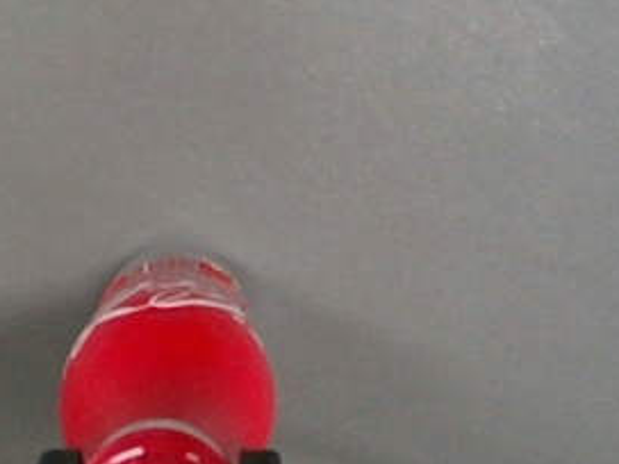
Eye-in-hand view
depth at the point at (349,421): 0.334 m.
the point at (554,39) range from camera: 0.329 m.
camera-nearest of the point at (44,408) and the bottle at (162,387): The bottle at (162,387).
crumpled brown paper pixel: No crumpled brown paper in this image.
